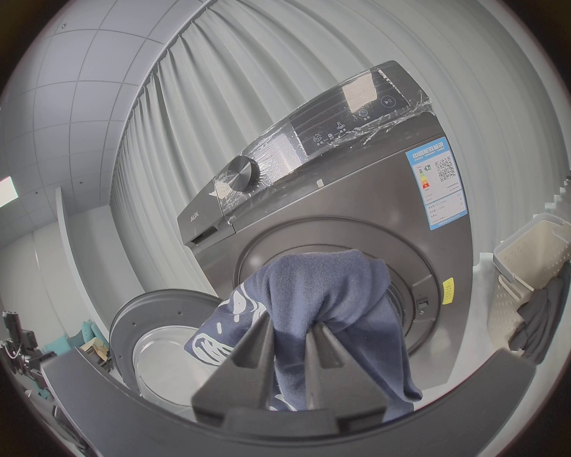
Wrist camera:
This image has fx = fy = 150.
In this image, the depth of the point at (275, 298) is roughly 7.1 cm.
Along the camera's viewing axis, the point at (351, 196) is 20.0 cm out.
Looking through the camera, the point at (398, 293) is about 21.3 cm away.
The camera is separated from the point at (359, 245) by 22.2 cm.
